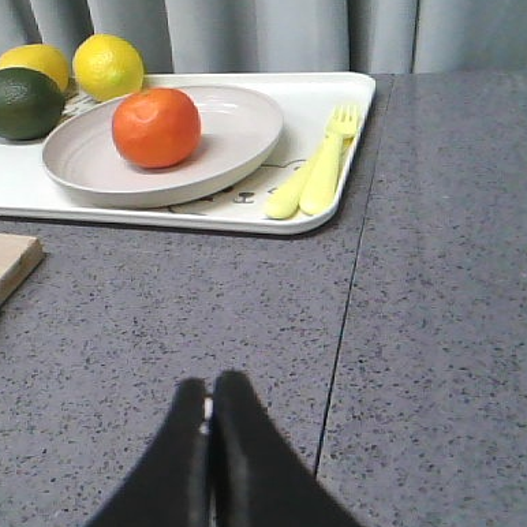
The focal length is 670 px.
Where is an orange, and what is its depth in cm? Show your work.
Position in the image: (156, 122)
Edges: (112, 127), (200, 127)
Apparent size = 200 - 112 = 88 px
Real size ≈ 6.8 cm
Depth = focal length · real size / apparent size = 670 · 6.8 / 88 = 51.8 cm
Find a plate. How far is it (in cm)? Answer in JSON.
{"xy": [242, 120], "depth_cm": 60.4}
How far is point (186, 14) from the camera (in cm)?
69.8
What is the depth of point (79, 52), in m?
0.650
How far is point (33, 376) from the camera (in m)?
0.370
